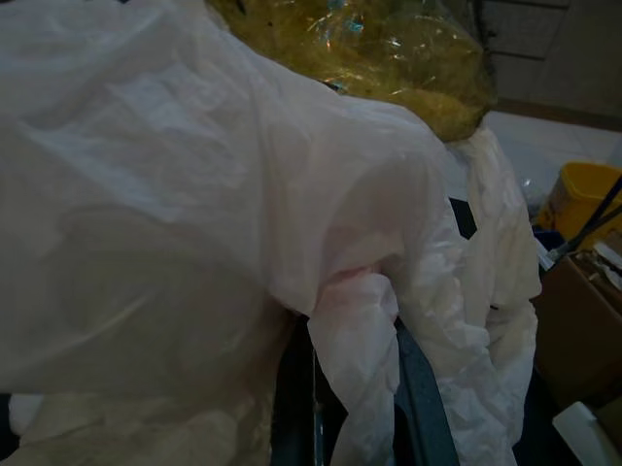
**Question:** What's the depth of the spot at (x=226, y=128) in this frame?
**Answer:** 7.0 cm

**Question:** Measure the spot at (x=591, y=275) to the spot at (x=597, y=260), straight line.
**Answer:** 3.5 cm

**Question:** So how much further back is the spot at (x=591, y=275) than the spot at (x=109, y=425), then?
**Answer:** 71.6 cm

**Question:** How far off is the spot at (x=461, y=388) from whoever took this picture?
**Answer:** 9.7 cm

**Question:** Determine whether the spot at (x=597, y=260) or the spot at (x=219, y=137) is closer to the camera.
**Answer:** the spot at (x=219, y=137)

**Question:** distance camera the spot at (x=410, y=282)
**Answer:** 9.6 cm

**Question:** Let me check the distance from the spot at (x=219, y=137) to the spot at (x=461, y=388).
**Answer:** 8.2 cm

